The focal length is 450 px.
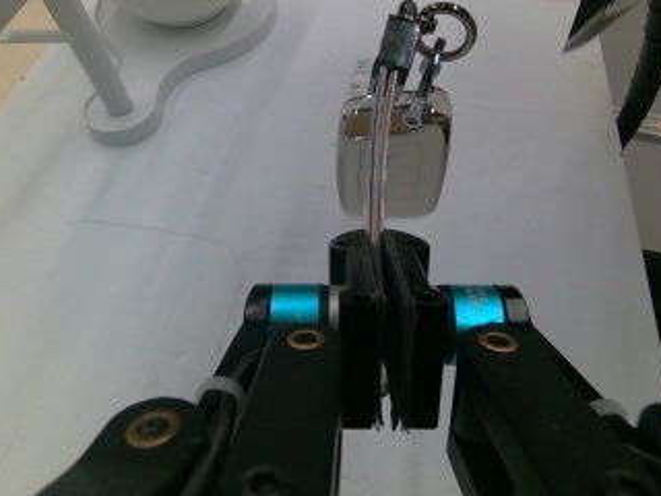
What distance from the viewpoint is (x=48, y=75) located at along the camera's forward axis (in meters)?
0.391

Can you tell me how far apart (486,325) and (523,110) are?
348 millimetres

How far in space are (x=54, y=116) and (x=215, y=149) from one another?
0.468ft

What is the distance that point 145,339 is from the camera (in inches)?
10.81

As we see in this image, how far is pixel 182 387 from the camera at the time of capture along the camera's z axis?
26.1 cm

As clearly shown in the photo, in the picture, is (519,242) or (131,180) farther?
(131,180)

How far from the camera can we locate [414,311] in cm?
7.0

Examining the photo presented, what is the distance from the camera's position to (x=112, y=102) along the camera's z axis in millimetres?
340

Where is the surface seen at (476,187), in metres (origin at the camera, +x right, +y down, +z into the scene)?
(0.107, -0.045, 0.329)

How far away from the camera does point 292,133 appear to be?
14.01 inches

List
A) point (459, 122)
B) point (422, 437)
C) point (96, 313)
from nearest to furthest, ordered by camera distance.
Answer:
point (422, 437)
point (96, 313)
point (459, 122)

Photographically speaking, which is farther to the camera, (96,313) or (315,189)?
(315,189)

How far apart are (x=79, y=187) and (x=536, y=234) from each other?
0.331m

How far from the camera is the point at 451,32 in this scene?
0.418 meters

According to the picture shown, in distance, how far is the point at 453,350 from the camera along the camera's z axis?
0.240 ft

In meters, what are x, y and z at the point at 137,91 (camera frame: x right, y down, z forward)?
(-0.156, -0.126, 0.362)

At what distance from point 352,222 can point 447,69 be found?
0.598ft

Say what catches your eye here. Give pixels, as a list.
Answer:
- fob (395, 156)
- strap (374, 176)
